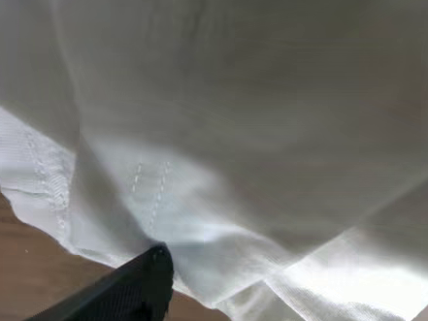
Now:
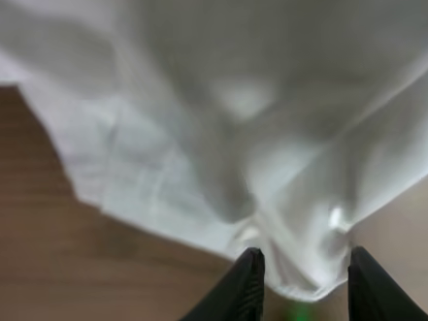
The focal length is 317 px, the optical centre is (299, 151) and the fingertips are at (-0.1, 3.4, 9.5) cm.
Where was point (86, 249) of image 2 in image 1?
[53, 289]
